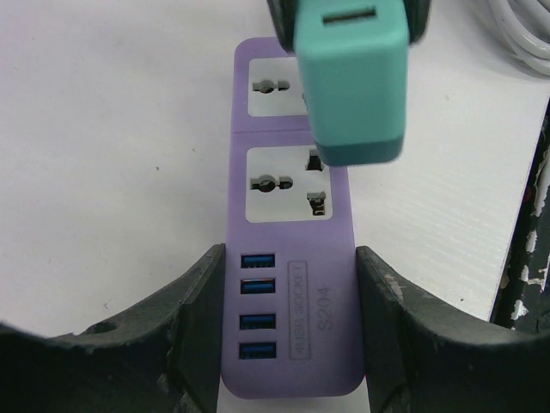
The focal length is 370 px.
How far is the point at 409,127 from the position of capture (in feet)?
0.641

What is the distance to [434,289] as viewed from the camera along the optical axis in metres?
0.158

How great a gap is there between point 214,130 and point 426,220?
0.393 ft

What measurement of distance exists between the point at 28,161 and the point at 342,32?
7.53 inches

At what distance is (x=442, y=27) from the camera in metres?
0.226

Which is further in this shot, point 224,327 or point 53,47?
point 53,47

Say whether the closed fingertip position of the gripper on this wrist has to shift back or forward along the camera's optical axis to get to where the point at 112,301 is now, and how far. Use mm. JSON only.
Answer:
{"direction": "forward", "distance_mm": 19}

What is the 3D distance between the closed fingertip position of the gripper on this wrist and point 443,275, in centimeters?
6.8

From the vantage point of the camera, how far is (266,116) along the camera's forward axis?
159 mm

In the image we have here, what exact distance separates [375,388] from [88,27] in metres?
0.267

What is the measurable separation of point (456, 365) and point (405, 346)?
0.027m

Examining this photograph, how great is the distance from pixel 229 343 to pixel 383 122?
87 millimetres

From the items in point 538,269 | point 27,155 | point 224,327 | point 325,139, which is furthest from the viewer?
point 27,155

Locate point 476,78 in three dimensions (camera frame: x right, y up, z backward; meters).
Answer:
(0.117, 0.074, -0.207)

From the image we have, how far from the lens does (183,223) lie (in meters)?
0.181

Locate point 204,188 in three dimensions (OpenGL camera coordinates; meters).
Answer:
(-0.035, 0.009, -0.189)

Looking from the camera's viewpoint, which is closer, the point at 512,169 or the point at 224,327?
the point at 224,327

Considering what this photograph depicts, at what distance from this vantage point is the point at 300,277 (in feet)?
0.430

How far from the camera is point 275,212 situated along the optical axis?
14.2cm

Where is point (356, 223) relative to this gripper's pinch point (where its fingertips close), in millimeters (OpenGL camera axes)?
(30, 11, -25)

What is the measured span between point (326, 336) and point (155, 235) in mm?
98

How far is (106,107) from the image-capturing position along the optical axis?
217mm

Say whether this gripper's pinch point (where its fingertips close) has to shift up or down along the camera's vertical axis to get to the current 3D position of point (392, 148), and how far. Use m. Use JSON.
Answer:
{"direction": "up", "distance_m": 0.036}

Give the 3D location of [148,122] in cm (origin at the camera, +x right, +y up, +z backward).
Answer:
(-7.0, 4.6, -21.0)

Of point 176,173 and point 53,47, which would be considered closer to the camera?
point 176,173

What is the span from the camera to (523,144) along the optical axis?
186 mm

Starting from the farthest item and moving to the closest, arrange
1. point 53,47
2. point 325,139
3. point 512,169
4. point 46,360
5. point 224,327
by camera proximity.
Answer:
point 53,47 > point 512,169 > point 224,327 > point 325,139 > point 46,360
